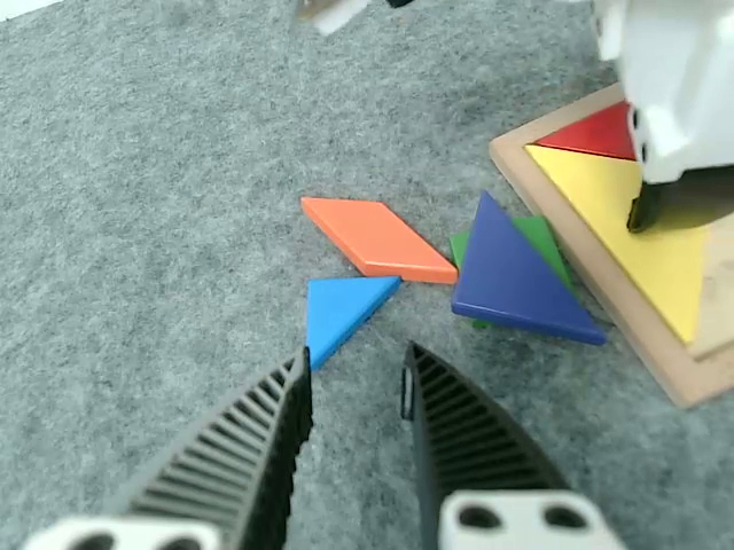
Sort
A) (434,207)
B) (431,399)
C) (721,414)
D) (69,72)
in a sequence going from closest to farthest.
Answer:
(431,399), (721,414), (434,207), (69,72)

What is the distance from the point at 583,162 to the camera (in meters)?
0.19

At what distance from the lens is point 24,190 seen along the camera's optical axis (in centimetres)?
22.4

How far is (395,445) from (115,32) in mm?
240

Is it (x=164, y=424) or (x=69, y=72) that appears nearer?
(x=164, y=424)

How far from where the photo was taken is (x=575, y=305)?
16.2cm

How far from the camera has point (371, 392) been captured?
0.17 m

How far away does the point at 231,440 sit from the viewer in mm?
92

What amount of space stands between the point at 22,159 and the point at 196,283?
112 mm

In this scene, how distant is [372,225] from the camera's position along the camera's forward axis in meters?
0.19

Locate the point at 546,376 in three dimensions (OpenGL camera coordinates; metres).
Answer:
(0.060, -0.034, -0.164)

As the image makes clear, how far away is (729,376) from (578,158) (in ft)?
0.28

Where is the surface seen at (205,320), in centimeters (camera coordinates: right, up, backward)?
(-5.3, -1.8, -18.5)

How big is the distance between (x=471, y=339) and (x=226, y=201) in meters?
0.11

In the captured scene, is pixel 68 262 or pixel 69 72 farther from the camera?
pixel 69 72

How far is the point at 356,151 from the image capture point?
214 mm

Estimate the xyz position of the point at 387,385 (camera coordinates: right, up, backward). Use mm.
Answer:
(10, -38, -168)

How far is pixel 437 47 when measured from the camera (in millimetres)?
233

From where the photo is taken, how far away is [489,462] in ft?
0.29

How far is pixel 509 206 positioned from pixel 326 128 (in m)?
0.08

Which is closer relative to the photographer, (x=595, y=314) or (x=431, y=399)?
(x=431, y=399)

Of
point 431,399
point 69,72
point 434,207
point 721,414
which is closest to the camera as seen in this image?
point 431,399

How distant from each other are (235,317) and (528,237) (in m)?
0.10
